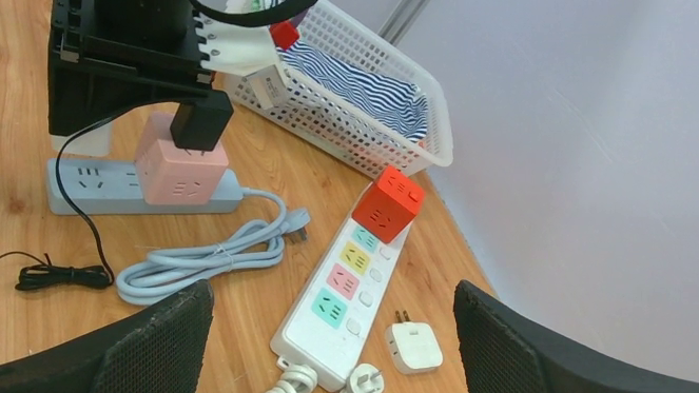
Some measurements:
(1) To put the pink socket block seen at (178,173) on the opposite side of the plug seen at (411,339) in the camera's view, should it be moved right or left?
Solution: Right.
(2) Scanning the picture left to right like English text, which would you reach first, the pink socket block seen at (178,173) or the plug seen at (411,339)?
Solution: The pink socket block.
